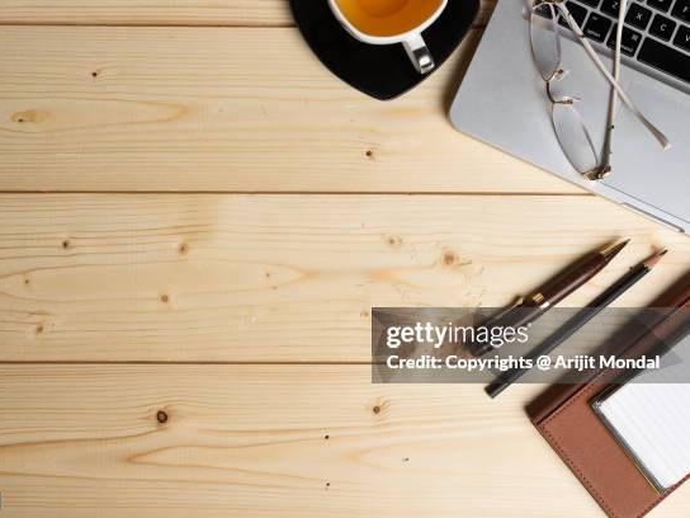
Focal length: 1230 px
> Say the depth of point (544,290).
86.4 centimeters.
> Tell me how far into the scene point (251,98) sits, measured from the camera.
87.4 centimeters.
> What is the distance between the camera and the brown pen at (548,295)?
85.7 centimeters.
